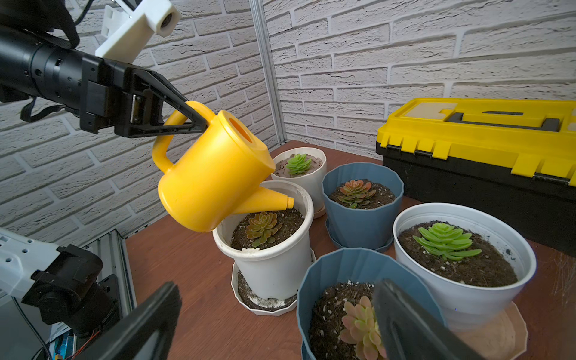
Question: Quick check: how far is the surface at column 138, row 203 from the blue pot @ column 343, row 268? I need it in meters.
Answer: about 0.70 meters

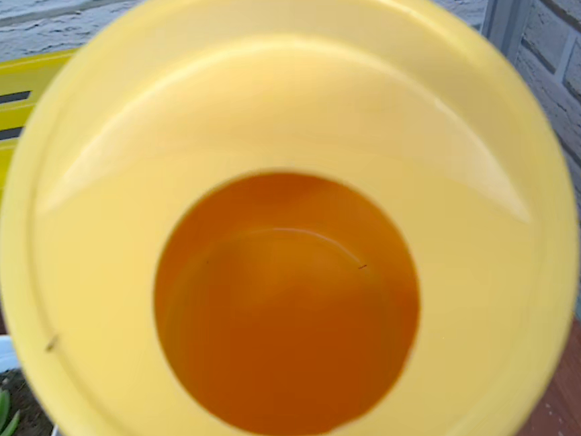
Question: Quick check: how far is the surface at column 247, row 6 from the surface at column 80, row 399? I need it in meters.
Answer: about 0.06 meters

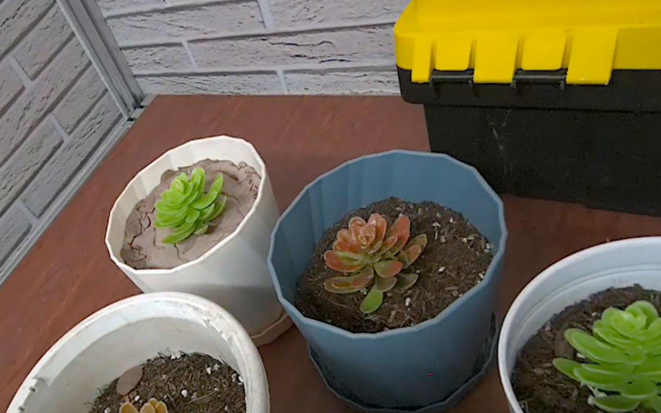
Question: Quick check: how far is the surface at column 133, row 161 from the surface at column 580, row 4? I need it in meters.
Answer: about 0.55 meters

